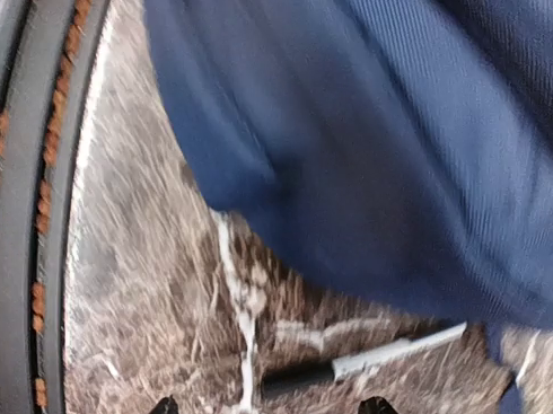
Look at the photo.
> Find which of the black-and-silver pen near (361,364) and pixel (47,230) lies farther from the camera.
the black-and-silver pen near (361,364)
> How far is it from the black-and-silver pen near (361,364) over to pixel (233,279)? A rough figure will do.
roughly 9 cm
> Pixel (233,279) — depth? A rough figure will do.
roughly 19 cm
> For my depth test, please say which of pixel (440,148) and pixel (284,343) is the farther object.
pixel (284,343)
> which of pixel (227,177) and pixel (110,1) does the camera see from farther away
pixel (110,1)
